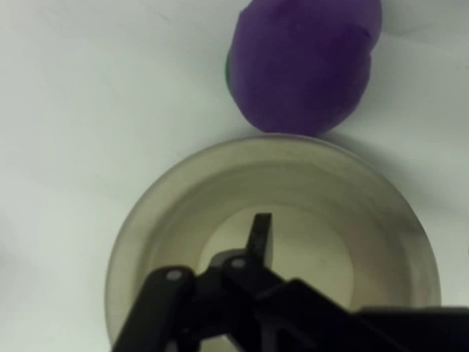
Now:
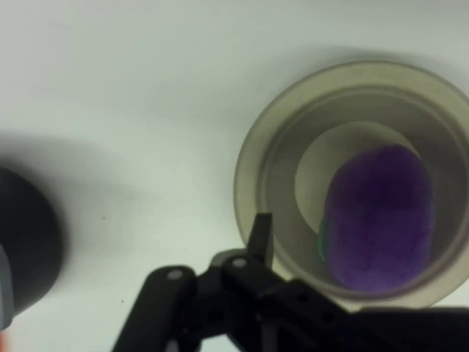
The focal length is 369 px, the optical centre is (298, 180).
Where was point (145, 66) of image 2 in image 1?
[46, 110]
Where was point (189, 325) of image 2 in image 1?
on the gripper
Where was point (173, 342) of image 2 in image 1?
on the gripper
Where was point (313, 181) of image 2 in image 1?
hidden
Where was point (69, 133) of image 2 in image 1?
out of view
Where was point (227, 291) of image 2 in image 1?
on the gripper
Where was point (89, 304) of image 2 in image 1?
out of view
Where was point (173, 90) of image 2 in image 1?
[75, 143]
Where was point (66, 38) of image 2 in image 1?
out of view
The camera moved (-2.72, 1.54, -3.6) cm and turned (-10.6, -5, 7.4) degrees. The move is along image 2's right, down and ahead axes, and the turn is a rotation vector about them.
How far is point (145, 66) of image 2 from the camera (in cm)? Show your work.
In image 1: (46, 110)
Lens distortion: small
With the camera's turn undone = (46, 110) rotated by (10.6, 5, -7.4) degrees = (70, 74)
Shift in x = 70 - 145 = -75 px
Pixels from centre = 70 - 298 = -228 px
Depth = (focal length · move right - pixels from centre · move ahead) / shift = (369 · (-2.72) - (-228) · (-3.6)) / (-75) = (-1003.68 - 820.8) / (-75) = -1824.48 / (-75) = 24.3 cm
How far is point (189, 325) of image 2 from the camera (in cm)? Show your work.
In image 1: it moves with the camera, so can't triangulate
Depth by eye ≈ 10.9 cm
